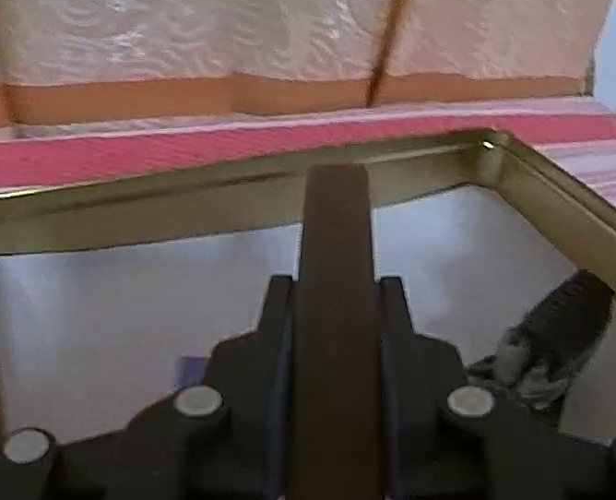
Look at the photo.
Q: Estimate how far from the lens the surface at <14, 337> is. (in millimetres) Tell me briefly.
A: 207 mm or so.
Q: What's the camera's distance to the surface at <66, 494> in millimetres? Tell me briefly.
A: Roughly 71 mm.
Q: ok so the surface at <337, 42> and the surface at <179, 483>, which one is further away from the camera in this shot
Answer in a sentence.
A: The more distant is the surface at <337, 42>.
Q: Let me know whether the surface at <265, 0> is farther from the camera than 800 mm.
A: nope
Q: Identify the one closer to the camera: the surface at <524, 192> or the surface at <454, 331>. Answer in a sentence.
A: The surface at <454, 331> is nearer the lens.
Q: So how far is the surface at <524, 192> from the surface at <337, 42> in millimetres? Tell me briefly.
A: Roughly 173 mm.
